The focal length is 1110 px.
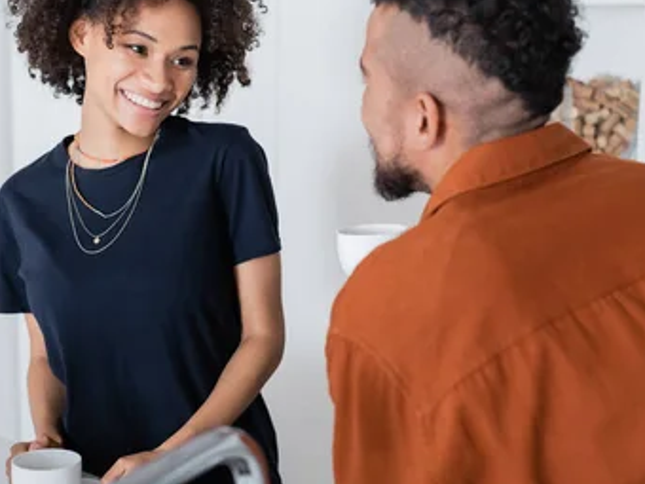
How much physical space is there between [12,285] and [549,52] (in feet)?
3.36

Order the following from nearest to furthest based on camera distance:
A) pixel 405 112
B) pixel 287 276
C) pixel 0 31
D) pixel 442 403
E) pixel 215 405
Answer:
pixel 442 403, pixel 405 112, pixel 215 405, pixel 287 276, pixel 0 31

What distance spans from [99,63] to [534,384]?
993 millimetres

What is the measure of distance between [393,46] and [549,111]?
19 cm

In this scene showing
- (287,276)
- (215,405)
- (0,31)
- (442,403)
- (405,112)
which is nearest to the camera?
(442,403)

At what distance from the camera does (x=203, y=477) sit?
167cm

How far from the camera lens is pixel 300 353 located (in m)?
2.60

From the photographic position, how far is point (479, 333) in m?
0.99

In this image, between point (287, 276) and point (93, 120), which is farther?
point (287, 276)

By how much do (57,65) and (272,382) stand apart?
3.49 feet

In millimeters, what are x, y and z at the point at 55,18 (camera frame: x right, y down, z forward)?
(-444, -373, 1839)

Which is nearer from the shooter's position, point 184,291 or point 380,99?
point 380,99

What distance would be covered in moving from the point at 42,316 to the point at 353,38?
1000mm

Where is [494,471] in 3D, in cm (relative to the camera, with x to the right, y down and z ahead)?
(15, 21, 101)

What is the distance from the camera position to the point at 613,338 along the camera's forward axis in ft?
3.37

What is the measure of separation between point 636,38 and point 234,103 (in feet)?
3.05

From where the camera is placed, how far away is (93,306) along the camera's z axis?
1.67 metres

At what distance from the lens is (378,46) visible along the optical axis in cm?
128

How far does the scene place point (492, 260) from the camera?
1010mm

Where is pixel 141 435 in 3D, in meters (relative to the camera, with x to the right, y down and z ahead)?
(-0.28, 0.29, 1.70)

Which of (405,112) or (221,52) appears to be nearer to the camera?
(405,112)

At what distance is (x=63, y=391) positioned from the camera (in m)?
1.76
